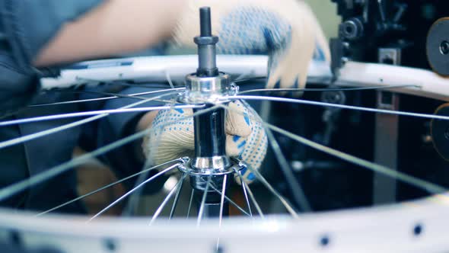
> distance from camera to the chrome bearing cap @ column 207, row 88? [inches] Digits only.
22.8
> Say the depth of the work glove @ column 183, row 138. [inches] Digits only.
27.4
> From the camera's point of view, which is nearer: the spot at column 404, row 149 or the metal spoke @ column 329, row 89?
metal spoke @ column 329, row 89
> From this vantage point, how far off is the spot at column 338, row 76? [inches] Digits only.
29.3
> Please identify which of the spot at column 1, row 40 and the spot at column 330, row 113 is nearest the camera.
spot at column 1, row 40
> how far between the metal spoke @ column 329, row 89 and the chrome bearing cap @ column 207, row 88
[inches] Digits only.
5.1
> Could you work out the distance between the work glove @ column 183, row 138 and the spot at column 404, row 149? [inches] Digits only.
11.7
